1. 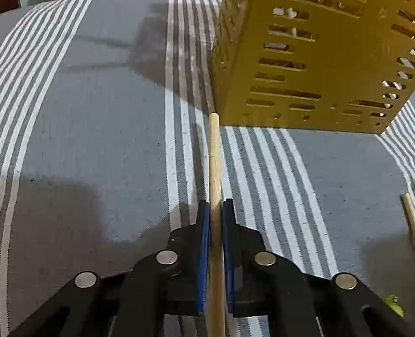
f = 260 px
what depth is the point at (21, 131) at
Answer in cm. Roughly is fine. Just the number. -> 14
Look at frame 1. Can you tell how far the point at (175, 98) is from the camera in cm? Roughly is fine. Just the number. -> 18
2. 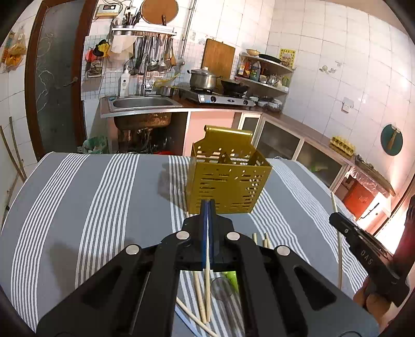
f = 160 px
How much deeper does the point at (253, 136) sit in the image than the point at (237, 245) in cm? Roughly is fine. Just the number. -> 169
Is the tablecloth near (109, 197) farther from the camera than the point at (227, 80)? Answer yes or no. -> No.
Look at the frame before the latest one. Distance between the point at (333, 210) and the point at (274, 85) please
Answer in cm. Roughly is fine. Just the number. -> 8
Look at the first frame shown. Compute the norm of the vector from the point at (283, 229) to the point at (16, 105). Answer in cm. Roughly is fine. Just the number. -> 20
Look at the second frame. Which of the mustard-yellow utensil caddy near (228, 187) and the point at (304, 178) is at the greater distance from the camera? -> point at (304, 178)
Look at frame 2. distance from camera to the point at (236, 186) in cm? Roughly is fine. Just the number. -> 30
